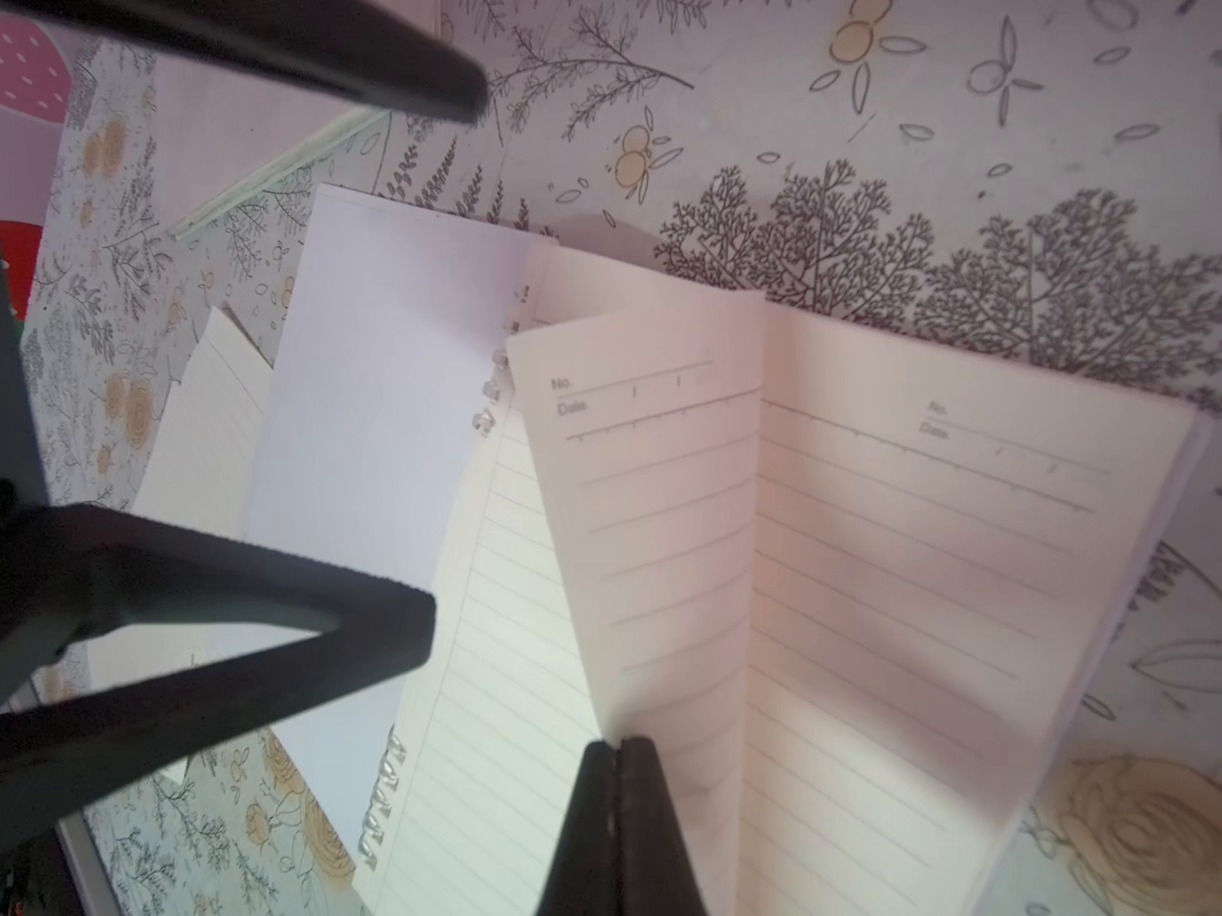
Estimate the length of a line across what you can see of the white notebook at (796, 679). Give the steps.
Actual size ≈ 17.1 cm
Edge pixels: (436, 578), (1053, 752)
Size in pixels = √((1053 − 436)² + (752 − 578)²) = 641 px
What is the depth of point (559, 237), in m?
0.17
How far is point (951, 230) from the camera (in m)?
0.12
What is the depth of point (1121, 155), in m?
0.10
